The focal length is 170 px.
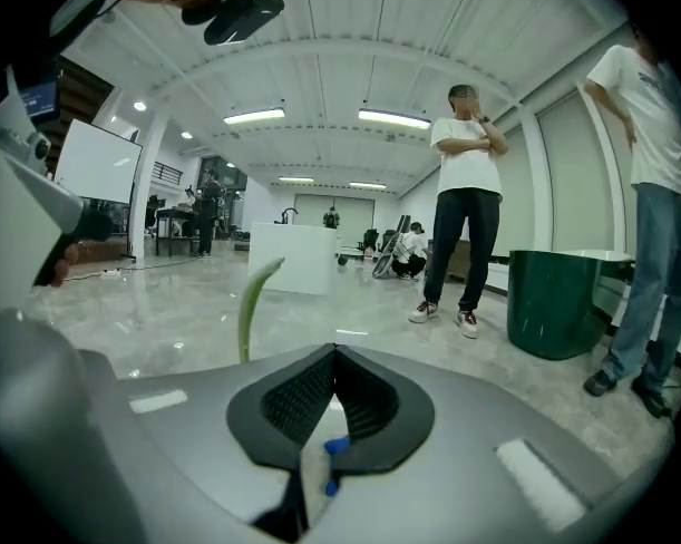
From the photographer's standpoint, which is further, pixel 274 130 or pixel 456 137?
pixel 274 130

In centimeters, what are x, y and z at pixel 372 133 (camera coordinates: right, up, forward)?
(65.2, 273.8, 268.9)

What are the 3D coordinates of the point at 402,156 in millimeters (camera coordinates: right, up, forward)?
(1555, 2827, 3478)

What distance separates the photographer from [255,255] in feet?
4.333

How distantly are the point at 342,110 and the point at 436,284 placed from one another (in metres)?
3.139

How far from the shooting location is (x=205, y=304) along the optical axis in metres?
0.876

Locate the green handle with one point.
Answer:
[252, 308]

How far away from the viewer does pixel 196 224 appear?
258.7 cm

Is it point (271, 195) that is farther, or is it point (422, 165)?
point (271, 195)

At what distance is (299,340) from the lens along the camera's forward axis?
71.4cm

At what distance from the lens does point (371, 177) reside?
4.665 metres

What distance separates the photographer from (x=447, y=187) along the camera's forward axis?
0.833 metres

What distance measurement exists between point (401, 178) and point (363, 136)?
7.835 feet

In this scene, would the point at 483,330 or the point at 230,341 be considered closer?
the point at 230,341

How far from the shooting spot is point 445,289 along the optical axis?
2022mm

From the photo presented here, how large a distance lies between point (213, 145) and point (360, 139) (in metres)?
3.469

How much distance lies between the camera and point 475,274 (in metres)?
0.855

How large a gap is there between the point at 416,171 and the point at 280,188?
427.1 centimetres
